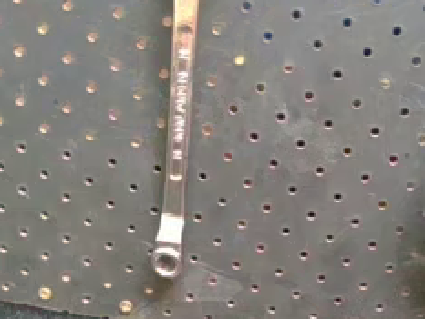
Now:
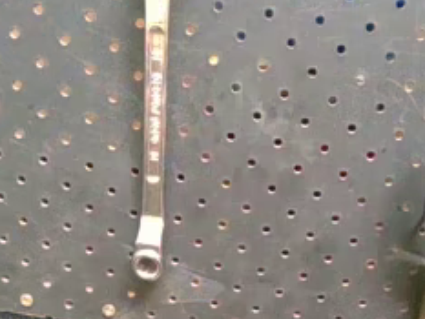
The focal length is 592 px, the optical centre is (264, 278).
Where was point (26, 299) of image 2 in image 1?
[44, 293]
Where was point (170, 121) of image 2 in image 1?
[194, 119]
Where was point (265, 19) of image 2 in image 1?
[292, 20]
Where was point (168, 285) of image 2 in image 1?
[186, 283]
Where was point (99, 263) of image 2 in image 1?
[118, 259]
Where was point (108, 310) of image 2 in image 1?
[125, 306]
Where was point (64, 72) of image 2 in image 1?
[91, 68]
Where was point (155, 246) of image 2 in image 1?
[175, 244]
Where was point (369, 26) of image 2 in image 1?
[396, 30]
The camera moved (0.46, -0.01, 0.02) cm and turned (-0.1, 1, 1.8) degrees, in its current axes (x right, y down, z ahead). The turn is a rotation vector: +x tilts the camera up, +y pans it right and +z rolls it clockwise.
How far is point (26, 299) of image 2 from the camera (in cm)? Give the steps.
Match in image 1: (44, 293)
Lens distortion: small
Corrected for the turn = (44, 293) rotated by (0.1, -1, -1.8) degrees = (33, 299)
Disparity in x = 33 - 26 = 7 px, too small to triangulate
Depth by eye: about 37.9 cm
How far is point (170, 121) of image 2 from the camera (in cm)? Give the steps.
Match in image 1: (194, 119)
Lens distortion: small
Corrected for the turn = (194, 119) rotated by (0.1, -1, -1.8) degrees = (178, 120)
Disparity in x = 178 - 170 = 8 px, too small to triangulate
Depth by eye: about 32.8 cm
